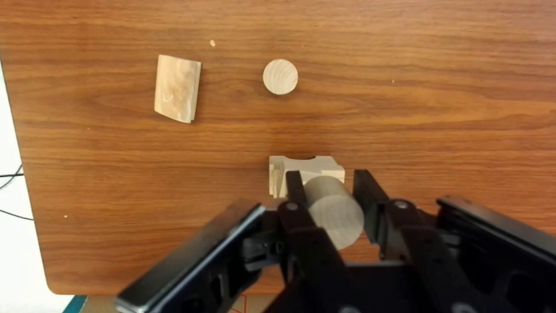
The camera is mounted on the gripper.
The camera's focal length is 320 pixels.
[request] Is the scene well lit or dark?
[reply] The scene is well lit, and the tabletop is easy to see.
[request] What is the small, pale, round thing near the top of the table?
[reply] It looks like a round wooden block seen from above.
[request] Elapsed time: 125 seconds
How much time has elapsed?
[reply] 125 seconds
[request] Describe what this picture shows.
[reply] A black gripper holds a pale wooden cylinder above a brown wood-grain table with a few other light wooden blocks on it.
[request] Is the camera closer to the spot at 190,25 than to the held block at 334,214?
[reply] Nope
